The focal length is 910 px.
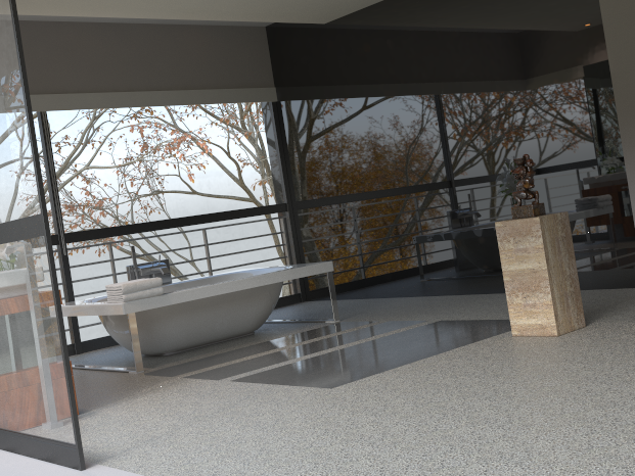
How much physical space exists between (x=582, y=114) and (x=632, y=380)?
3.48m

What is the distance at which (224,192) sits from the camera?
36.6ft

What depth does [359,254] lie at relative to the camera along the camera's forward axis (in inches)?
356

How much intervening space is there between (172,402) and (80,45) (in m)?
4.46

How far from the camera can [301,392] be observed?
4.75 metres

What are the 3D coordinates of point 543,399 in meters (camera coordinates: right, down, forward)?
(0.94, 0.67, 3.78)

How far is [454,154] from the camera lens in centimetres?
794

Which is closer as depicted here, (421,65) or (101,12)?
(101,12)

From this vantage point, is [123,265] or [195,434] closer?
[195,434]

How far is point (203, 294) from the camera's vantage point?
22.1 ft

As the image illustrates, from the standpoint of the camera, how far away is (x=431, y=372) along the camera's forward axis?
4.75 meters

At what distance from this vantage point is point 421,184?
8282 mm

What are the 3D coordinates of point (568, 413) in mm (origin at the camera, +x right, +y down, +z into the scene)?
(965, 674, 3509)

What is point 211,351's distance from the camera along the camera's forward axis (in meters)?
6.90

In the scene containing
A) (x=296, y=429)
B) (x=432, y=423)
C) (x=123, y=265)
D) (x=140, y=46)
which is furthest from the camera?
(x=123, y=265)

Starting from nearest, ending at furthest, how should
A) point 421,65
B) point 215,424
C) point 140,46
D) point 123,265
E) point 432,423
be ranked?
point 432,423, point 215,424, point 421,65, point 140,46, point 123,265

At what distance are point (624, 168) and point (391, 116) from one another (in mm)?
2447

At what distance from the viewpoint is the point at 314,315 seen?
8337 mm

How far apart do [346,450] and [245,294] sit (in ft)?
12.7

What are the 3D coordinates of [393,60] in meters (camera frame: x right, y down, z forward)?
(0.70, -1.65, 8.34)

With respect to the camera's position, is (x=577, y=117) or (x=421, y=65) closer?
(x=577, y=117)

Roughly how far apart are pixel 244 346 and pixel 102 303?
1106 mm

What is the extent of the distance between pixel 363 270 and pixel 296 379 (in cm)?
395
